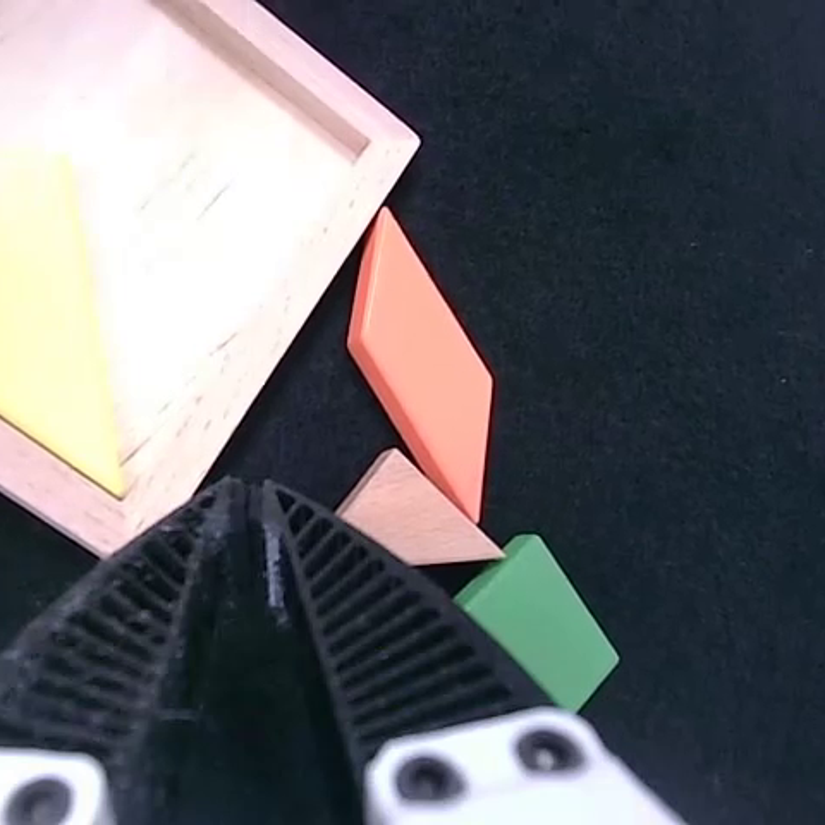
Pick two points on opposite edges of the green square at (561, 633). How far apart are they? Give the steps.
Physical span ≈ 3.6 cm
Edges: (492, 564), (606, 678)
Apparent span = √((606 − 492)² + (678 − 564)²) = 161 px
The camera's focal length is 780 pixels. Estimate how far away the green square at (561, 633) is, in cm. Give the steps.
Depth = focal length × physical span / apparent span = 780 × 3.6 / 161 = 17.4 cm
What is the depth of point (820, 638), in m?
0.212
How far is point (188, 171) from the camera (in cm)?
17.3
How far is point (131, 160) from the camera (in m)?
0.169
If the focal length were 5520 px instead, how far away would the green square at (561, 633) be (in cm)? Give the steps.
Depth = focal length × physical span / apparent span = 5520 × 3.6 / 161 = 123.4 cm
